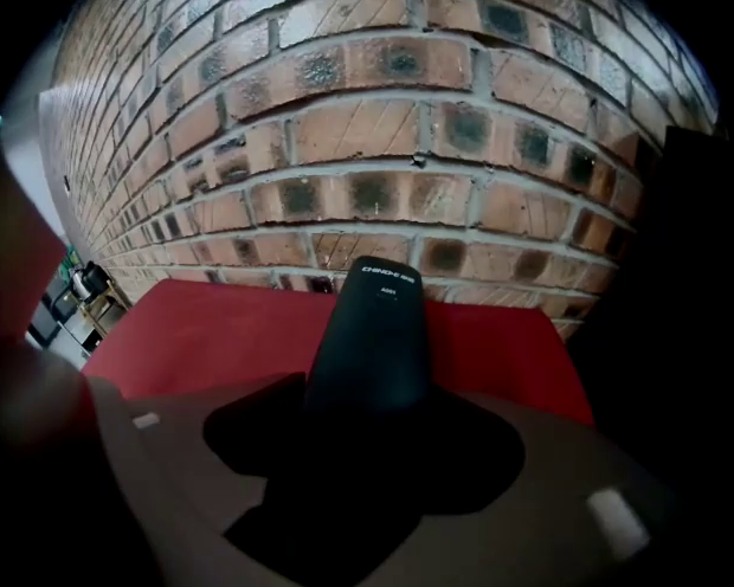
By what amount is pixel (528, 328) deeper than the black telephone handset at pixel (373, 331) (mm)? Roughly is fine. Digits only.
55
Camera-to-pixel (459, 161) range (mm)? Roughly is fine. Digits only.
110
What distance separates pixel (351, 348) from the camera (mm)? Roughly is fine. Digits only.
112
